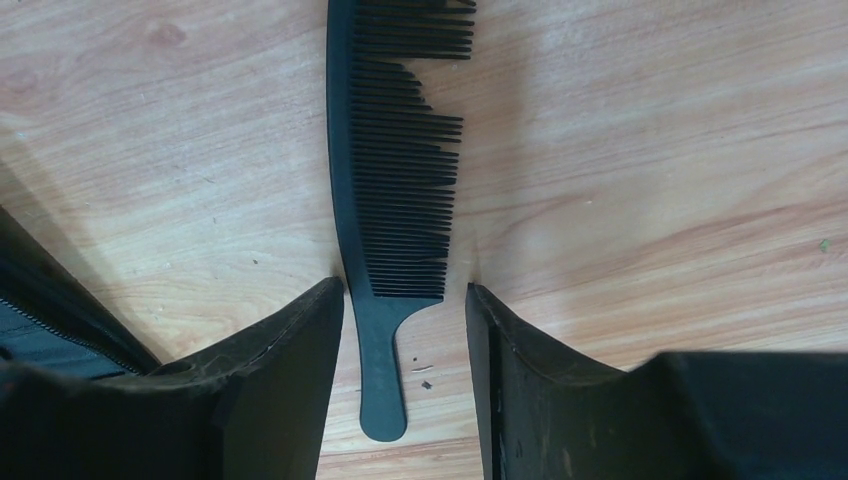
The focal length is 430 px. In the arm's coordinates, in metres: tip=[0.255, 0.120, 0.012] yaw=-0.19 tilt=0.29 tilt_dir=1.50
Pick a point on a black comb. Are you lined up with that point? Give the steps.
Black comb: pixel (393, 169)
Where the gripper would land: (402, 289)
Offset right in the image ~ -0.001 m
Offset up in the image ~ 0.046 m
Image right, in the arm's axes = (cos(yaw), sin(yaw)) = (cos(-0.19), sin(-0.19)) = (0.982, -0.189)
Image up, in the arm's axes = (-sin(yaw), cos(yaw)) = (0.189, 0.982)
Move = offset right * image right + offset up * image up = -0.001 * (0.982, -0.189) + 0.046 * (0.189, 0.982) = (0.008, 0.045) m
New position = tip + move = (0.255, 0.120) + (0.008, 0.045) = (0.263, 0.165) m
Length of the move = sqrt(0.008**2 + 0.045**2) = 0.046 m
Lined up (within 0.02 m)? 0.046 >= 0.02, so no
